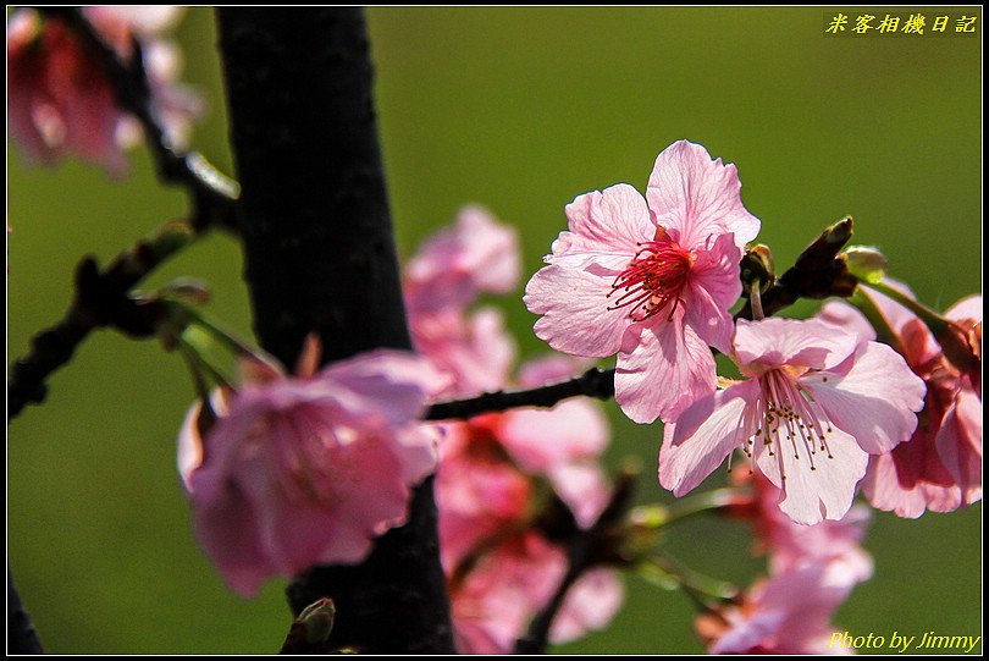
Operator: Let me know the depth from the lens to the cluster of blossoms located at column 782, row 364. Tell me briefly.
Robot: 23.8 centimetres or so.
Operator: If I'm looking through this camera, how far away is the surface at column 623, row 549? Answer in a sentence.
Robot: I'd say 33.1 centimetres.
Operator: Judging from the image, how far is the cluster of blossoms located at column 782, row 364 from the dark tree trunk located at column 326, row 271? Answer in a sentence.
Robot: I get 8.0 centimetres.
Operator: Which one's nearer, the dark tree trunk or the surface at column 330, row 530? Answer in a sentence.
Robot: The surface at column 330, row 530 is closer.
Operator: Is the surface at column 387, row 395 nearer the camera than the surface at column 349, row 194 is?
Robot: Yes
